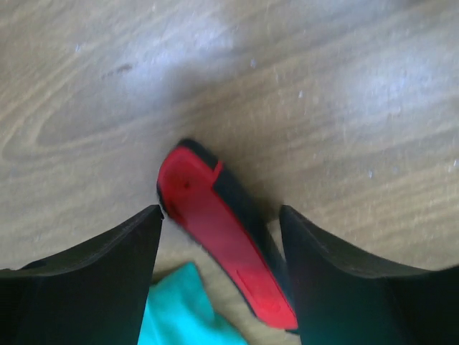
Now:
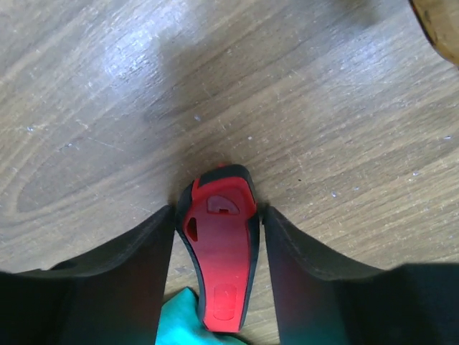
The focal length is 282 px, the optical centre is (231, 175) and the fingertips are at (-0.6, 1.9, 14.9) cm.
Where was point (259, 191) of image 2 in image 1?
[296, 158]
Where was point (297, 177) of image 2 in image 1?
[337, 147]
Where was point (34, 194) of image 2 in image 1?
[61, 125]
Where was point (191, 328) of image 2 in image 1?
[193, 308]
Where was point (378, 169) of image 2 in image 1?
[420, 152]
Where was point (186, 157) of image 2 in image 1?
[230, 106]
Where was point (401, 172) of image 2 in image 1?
[443, 158]
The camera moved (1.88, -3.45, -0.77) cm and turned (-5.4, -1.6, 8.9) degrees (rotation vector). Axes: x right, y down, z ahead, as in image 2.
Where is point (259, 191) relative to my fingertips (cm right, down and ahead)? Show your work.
In image 1: (296, 158)
Lens distortion: small
Without the rotation = (296, 158) rotated by (5.4, 1.6, -8.9) degrees = (300, 120)
Disparity in y = 120 - 191 = -71 px
Pixels from centre = 120 - 175 = -55 px
Depth = (focal length × move down - pixels from centre × move ahead) / disparity = (282 × (-3.45) - (-55) × (-0.77)) / (-71) = (-972.9 - 42.35) / (-71) = -1015.25 / (-71) = 14.3 cm
Right of the camera = (x - centre x) × depth / focal length = (259 - 231) × 14.3 / 282 = 1.4 cm
Down from the camera = (y - centre y) × depth / focal length = (191 - 175) × 14.3 / 282 = 0.8 cm
Offset = (right, down, depth) - fingertips = (1.4, 0.8, 14.3) - (-0.6, 1.9, 14.9) = (2.0, -1.1, -0.6) cm
Would the fingertips close on that exact spot? maybe
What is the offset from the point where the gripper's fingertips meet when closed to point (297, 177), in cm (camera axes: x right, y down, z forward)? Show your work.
In image 1: (337, 147)
Lens distortion: small
Without the rotation = (337, 147) rotated by (5.4, 1.6, -8.9) degrees = (340, 102)
Disparity in y = 102 - 177 = -75 px
Pixels from centre = 102 - 175 = -73 px
Depth = (focal length × move down - pixels from centre × move ahead) / disparity = (282 × (-3.45) - (-73) × (-0.77)) / (-75) = (-972.9 - 56.21) / (-75) = -1029.11 / (-75) = 13.7 cm
Right of the camera = (x - centre x) × depth / focal length = (297 - 231) × 13.7 / 282 = 3.2 cm
Down from the camera = (y - centre y) × depth / focal length = (177 - 175) × 13.7 / 282 = 0.1 cm
Offset = (right, down, depth) - fingertips = (3.2, 0.1, 13.7) - (-0.6, 1.9, 14.9) = (3.8, -1.8, -1.2) cm
Would the fingertips close on that exact spot? no
